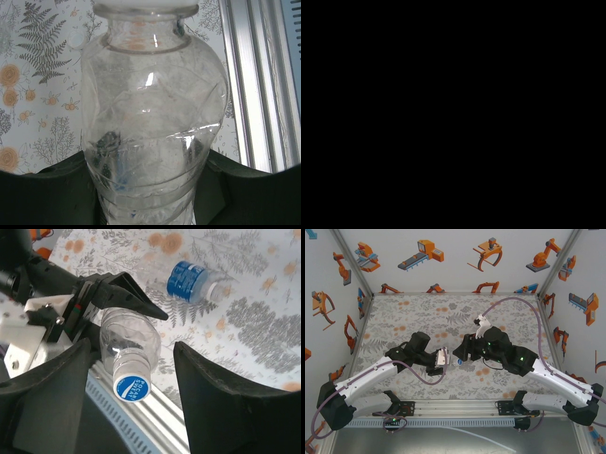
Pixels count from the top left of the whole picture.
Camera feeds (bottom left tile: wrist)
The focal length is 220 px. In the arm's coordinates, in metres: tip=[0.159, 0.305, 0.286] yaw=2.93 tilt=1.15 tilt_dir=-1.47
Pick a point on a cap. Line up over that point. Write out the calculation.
Cap: at (132, 386)
Going straight down, the gripper lands at: (227, 354)
Gap right in the picture ~ -0.016 m
Gap up in the picture ~ -0.029 m
Picture right, in the arm's axes = (cos(yaw), sin(yaw)) = (cos(2.93), sin(2.93)) = (-0.978, 0.210)
Picture up, in the arm's axes = (-sin(yaw), cos(yaw)) = (-0.210, -0.978)
Move = gap right * picture right + gap up * picture up = -0.016 * (-0.978, 0.210) + (-0.029) * (-0.210, -0.978) = (0.022, 0.025) m
Goal = tip + move = (0.159, 0.305) + (0.022, 0.025) = (0.181, 0.330) m
Distance to move = sqrt(0.022**2 + 0.025**2) = 0.033 m
Lined up before moving (within 0.02 m)? 0.033 >= 0.02, so no
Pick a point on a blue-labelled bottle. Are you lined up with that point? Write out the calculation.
Blue-labelled bottle: at (190, 282)
Going straight down, the gripper lands at: (227, 354)
Gap right in the picture ~ -0.034 m
Gap up in the picture ~ 0.112 m
Picture right, in the arm's axes = (cos(yaw), sin(yaw)) = (cos(2.93), sin(2.93)) = (-0.978, 0.210)
Picture up, in the arm's axes = (-sin(yaw), cos(yaw)) = (-0.210, -0.978)
Move = gap right * picture right + gap up * picture up = -0.034 * (-0.978, 0.210) + 0.112 * (-0.210, -0.978) = (0.010, -0.117) m
Goal = tip + move = (0.159, 0.305) + (0.010, -0.117) = (0.169, 0.188) m
Distance to move = sqrt(0.010**2 + (-0.117)**2) = 0.117 m
Lined up (within 0.02 m)? 0.117 >= 0.02, so no
